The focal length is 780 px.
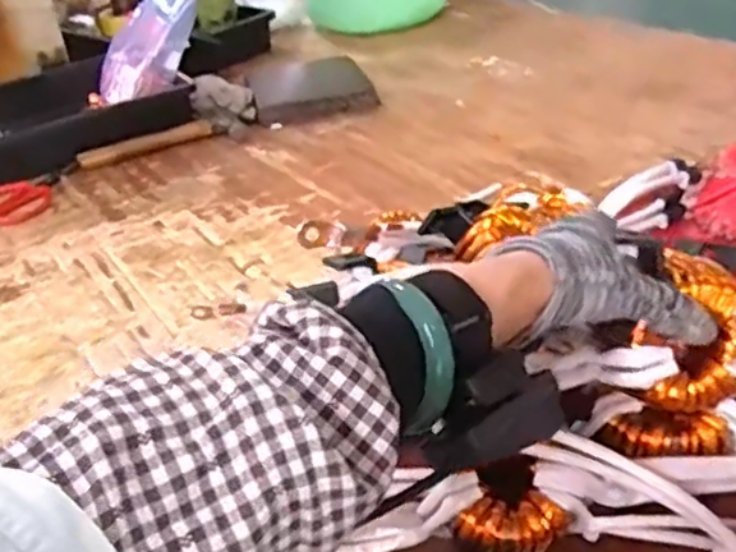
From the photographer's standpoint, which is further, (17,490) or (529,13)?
(529,13)

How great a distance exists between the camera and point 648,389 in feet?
1.44

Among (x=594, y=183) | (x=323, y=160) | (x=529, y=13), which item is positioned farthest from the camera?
(x=529, y=13)

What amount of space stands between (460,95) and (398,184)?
0.977 feet

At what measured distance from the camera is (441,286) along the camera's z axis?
349mm

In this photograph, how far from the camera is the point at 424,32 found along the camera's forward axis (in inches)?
54.96

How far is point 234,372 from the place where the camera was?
0.853 ft

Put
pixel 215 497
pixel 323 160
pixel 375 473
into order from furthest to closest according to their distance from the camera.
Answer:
pixel 323 160
pixel 375 473
pixel 215 497

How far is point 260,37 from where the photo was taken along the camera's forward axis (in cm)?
129.9

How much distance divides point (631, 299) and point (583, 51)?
33.54 inches

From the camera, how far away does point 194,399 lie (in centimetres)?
25.3

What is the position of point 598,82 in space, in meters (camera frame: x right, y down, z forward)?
(0.300, -0.251, 1.077)

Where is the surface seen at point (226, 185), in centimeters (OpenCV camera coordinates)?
(-16.5, -10.3, 90.6)

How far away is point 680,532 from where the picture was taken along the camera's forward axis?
434 millimetres

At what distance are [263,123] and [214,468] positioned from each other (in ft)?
2.81

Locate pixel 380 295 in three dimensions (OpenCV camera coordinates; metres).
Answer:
(0.005, 0.009, 0.340)

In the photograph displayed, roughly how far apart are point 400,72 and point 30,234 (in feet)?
1.98

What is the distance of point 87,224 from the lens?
85.5 centimetres

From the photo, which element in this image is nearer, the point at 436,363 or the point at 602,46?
the point at 436,363

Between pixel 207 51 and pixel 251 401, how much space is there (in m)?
1.06

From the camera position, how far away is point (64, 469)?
0.731ft

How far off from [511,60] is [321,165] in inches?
16.08
